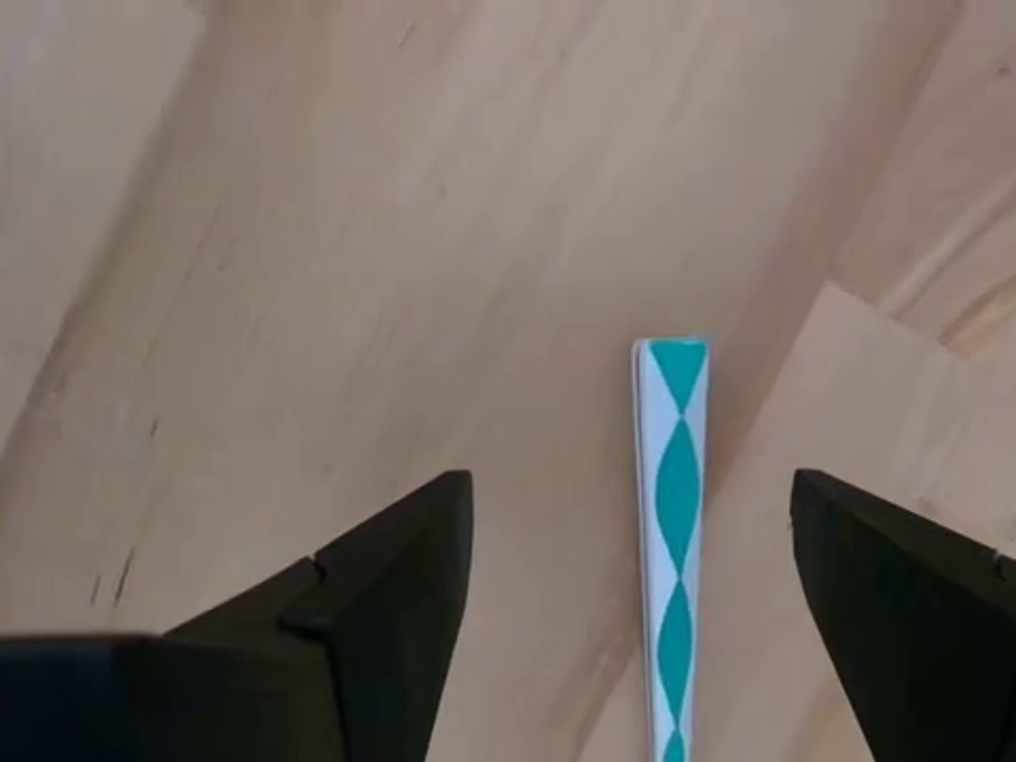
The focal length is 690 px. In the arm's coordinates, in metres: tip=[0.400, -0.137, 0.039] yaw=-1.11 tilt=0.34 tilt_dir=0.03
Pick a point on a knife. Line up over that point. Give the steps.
Knife: at (672, 528)
Going straight down, the gripper lands at: (591, 467)
Gap right in the image: about 0.016 m
Gap up in the image: about -0.012 m
Image right, in the arm's axes = (cos(yaw), sin(yaw)) = (cos(-1.11), sin(-1.11)) = (0.445, -0.896)
Image up, in the arm's axes = (-sin(yaw), cos(yaw)) = (0.896, 0.445)
Move = gap right * image right + gap up * image up = 0.016 * (0.445, -0.896) + (-0.012) * (0.896, 0.445) = (-0.004, -0.020) m
Target = tip + move = (0.400, -0.137) + (-0.004, -0.020) = (0.396, -0.157) m
Length of the move = sqrt((-0.004)^2 + (-0.020)^2) = 0.02040 m
Lined up before the move (within 0.02 m)? 0.02040 >= 0.02, so no
